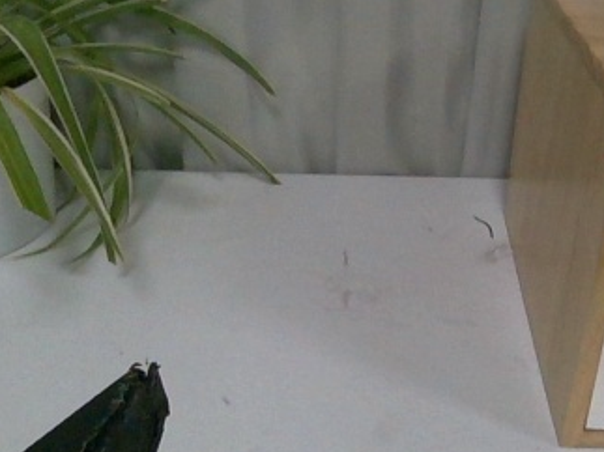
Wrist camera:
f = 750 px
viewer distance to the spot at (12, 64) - 54 centimetres
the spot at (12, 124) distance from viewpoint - 48 centimetres
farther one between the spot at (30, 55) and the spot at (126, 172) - the spot at (126, 172)
